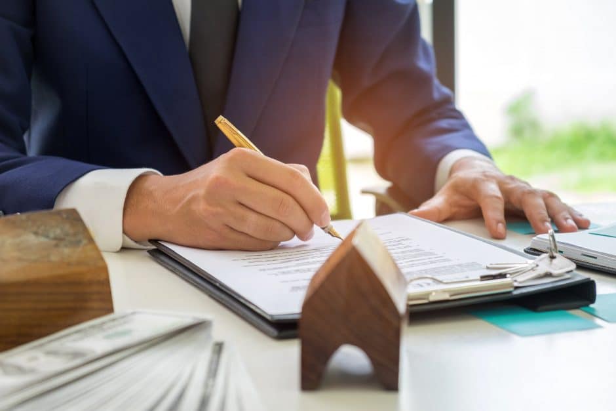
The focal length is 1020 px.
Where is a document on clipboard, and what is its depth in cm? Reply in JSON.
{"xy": [297, 262], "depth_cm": 70.7}
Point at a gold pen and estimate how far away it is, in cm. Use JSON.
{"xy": [248, 144], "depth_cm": 79.4}
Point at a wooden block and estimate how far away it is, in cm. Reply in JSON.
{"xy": [354, 309], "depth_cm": 52.3}
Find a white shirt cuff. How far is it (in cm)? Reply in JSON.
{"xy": [102, 204], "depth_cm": 80.2}
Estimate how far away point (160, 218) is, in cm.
77.9
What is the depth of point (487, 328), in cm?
61.5
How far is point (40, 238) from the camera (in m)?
0.59
